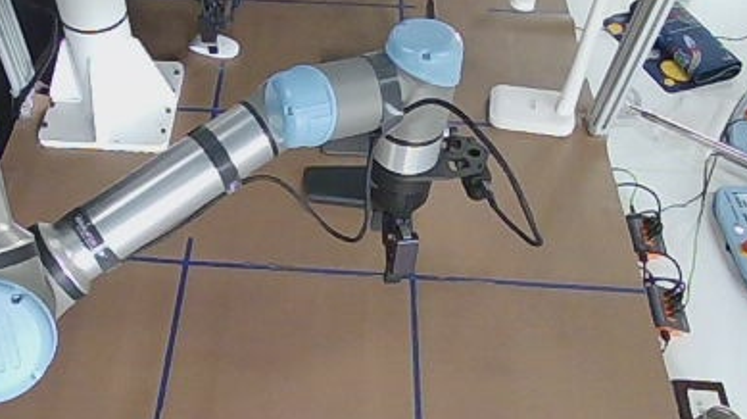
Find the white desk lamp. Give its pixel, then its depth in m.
(536, 110), 1.448 m
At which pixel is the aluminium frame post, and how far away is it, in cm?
(600, 120), 140.8 cm
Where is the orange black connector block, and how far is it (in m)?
(663, 275), 1.358 m
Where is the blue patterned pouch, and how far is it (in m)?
(686, 50), 1.716 m
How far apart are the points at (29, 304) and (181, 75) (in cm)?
105.2
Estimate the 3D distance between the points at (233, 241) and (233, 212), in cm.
7.2
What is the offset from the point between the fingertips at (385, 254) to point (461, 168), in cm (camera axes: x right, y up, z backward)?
6.8, 9.2, 13.0
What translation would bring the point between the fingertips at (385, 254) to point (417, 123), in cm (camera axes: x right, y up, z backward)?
0.2, 12.3, 21.3
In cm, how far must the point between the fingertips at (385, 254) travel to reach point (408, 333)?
27.0
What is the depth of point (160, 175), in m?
0.773
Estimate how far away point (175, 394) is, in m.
1.109
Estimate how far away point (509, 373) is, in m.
1.127
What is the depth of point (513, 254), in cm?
126.7
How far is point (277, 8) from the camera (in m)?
1.694
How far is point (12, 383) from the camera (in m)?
0.612
